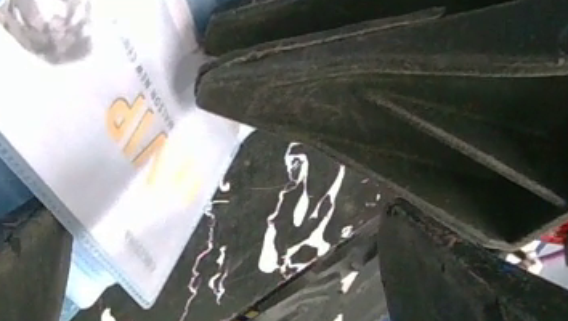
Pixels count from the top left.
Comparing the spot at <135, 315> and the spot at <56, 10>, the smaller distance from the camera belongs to the spot at <56, 10>.
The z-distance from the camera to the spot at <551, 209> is 149 millimetres.
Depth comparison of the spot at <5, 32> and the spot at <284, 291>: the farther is the spot at <284, 291>.
